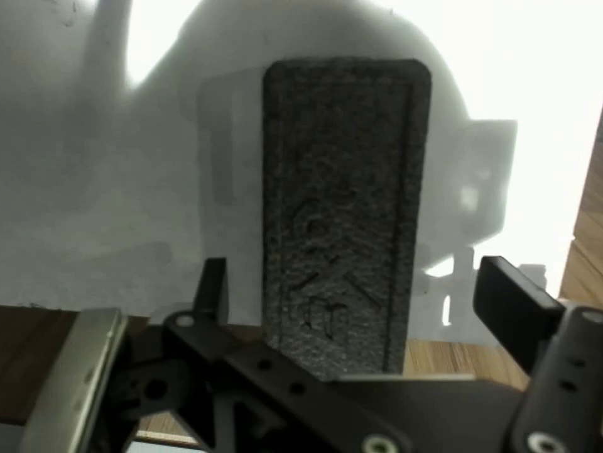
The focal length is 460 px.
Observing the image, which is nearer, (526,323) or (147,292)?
(526,323)

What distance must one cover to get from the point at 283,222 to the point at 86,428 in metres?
0.093

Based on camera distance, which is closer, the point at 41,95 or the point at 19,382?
the point at 41,95

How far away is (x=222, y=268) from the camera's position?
0.463ft

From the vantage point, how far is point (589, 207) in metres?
0.741

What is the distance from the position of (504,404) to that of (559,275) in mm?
93

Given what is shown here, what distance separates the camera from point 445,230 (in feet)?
0.555

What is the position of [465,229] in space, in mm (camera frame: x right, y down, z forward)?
(58, 1, 168)

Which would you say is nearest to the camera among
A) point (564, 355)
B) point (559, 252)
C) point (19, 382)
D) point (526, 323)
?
point (564, 355)

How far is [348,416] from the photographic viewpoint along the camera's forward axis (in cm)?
7.5

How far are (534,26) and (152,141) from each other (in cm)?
13.5

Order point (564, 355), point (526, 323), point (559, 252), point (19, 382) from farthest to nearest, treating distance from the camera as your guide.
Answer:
point (19, 382)
point (559, 252)
point (526, 323)
point (564, 355)

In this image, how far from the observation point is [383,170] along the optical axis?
15.0 centimetres

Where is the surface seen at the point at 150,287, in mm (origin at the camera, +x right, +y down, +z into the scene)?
(-62, 25, 186)

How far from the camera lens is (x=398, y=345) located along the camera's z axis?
0.553ft

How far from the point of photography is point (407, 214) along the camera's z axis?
0.154 metres

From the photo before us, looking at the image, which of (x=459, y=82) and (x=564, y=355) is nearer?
(x=564, y=355)

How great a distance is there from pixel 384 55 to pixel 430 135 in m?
0.031

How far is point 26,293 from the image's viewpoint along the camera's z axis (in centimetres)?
18.9

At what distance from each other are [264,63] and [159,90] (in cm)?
4.0

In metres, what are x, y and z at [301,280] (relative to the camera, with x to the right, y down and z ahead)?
(0.000, 0.019, 0.163)

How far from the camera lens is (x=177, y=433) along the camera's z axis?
0.325m
